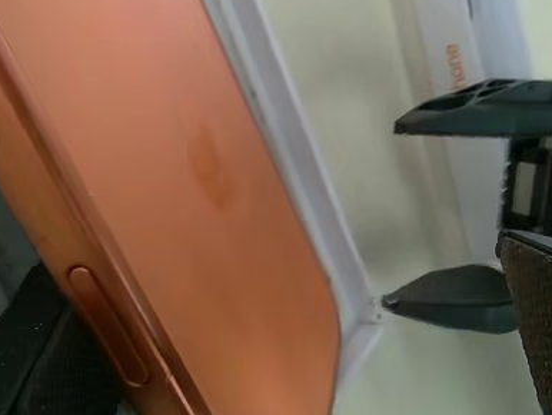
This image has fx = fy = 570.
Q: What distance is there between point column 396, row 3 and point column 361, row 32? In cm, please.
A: Best guess: 4.4 centimeters.
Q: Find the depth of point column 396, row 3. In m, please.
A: Roughly 0.267 meters.
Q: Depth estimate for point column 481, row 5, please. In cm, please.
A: Depth: 34.2 centimeters.
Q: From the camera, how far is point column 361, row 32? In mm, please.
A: About 237 millimeters from the camera.
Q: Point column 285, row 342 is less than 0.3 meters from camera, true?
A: yes
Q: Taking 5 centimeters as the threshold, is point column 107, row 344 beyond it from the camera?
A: yes
